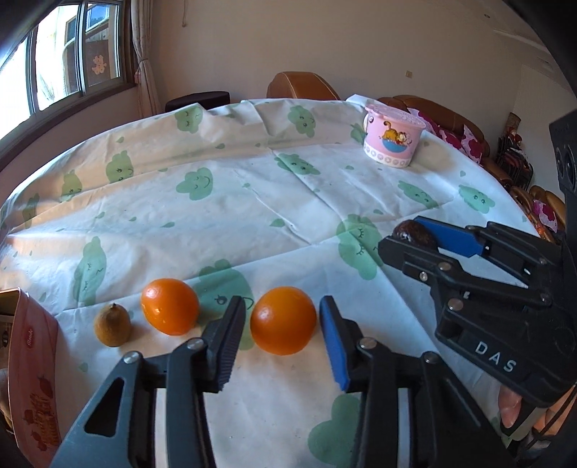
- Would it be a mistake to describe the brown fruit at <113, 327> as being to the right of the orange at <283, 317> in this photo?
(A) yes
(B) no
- A
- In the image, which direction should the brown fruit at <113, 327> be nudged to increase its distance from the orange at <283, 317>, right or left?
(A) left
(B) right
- A
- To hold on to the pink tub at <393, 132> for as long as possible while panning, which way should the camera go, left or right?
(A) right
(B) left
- A
